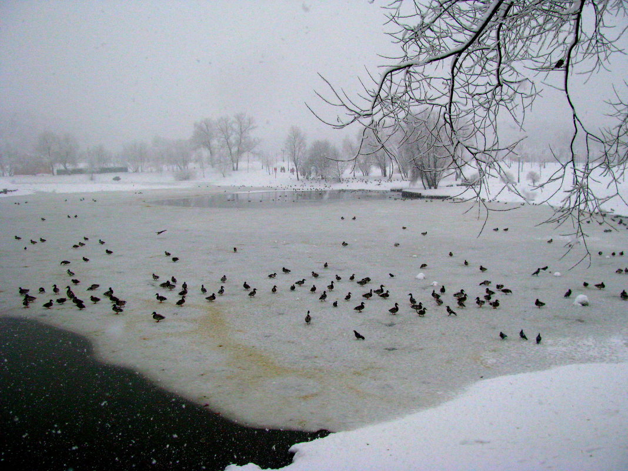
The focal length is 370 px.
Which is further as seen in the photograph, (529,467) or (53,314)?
(53,314)

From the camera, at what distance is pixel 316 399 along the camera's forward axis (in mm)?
4008

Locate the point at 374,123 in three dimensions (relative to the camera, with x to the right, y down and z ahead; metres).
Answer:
(0.71, -1.33, 4.39)

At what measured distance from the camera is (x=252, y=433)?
3520 millimetres

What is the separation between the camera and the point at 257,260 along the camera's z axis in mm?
10289

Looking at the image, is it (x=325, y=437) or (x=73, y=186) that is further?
(x=73, y=186)

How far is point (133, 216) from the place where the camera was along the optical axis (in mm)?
20453

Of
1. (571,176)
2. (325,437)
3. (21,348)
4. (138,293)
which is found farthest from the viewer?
(571,176)

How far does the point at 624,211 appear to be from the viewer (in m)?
21.5

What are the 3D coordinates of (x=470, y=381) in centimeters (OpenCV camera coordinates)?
(180, 168, 426)

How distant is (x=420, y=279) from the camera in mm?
8391

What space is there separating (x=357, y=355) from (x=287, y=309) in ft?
6.70

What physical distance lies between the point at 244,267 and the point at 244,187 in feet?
158

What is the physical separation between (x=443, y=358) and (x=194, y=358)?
3286mm

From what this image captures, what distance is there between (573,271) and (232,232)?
11.2m

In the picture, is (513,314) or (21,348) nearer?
(21,348)

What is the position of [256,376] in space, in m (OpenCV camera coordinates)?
(-0.70, 1.71, 4.49)

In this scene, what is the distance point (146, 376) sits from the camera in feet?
14.8

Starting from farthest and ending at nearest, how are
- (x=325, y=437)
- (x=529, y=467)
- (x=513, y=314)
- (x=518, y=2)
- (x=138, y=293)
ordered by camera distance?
(x=138, y=293), (x=513, y=314), (x=518, y=2), (x=325, y=437), (x=529, y=467)

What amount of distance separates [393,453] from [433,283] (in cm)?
512

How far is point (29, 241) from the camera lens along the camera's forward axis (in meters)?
13.2

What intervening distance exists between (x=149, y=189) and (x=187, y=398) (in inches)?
2024

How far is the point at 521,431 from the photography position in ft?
10.9
